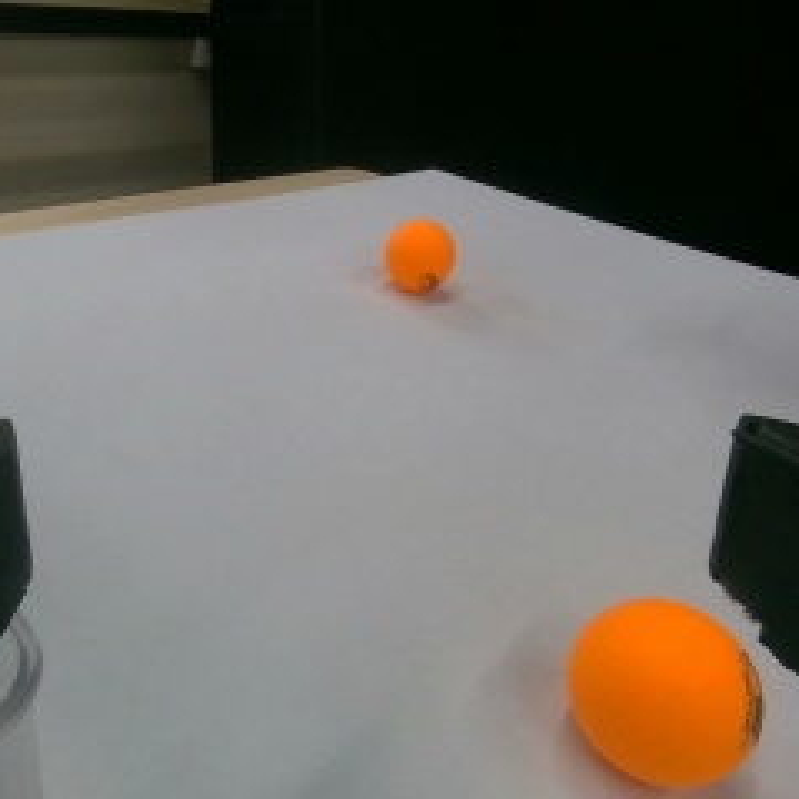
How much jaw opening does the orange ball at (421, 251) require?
37 millimetres.

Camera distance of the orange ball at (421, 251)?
397 millimetres.

